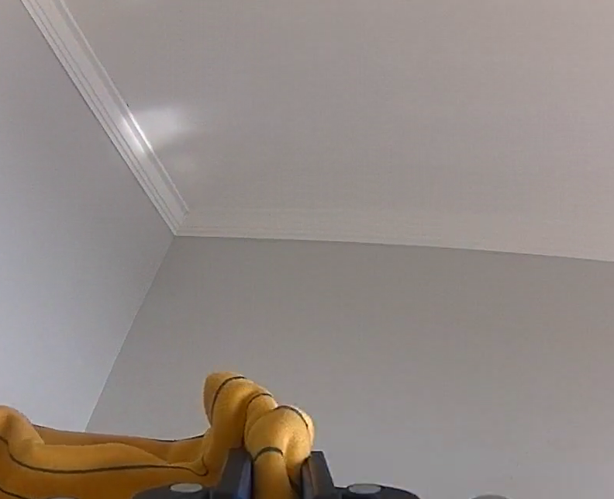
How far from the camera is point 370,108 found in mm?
1974

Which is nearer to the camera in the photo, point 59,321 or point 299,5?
point 299,5

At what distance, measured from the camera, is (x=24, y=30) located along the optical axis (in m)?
1.873

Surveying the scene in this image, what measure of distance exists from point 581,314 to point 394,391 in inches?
30.33

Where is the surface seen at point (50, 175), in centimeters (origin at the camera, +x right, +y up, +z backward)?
(-97.5, 30.4, -206.2)

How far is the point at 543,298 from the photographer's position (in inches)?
81.70

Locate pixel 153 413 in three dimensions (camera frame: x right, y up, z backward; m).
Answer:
(-0.616, -0.648, -2.199)

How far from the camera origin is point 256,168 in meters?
2.393

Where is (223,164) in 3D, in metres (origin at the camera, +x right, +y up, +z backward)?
(-0.349, 0.363, -2.436)

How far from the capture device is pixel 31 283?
1980mm

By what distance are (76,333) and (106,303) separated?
0.731 ft

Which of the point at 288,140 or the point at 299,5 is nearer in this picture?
the point at 299,5

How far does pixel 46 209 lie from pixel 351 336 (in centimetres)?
126.8

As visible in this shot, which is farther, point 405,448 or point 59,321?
point 59,321

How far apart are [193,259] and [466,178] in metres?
1.317

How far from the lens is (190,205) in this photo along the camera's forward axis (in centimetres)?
273.0

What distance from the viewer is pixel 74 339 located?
219.7cm

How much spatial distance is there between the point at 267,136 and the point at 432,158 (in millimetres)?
639

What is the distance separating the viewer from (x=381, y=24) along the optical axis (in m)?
1.697

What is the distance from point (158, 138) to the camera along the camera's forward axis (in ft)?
7.986

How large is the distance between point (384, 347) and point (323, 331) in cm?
25.4
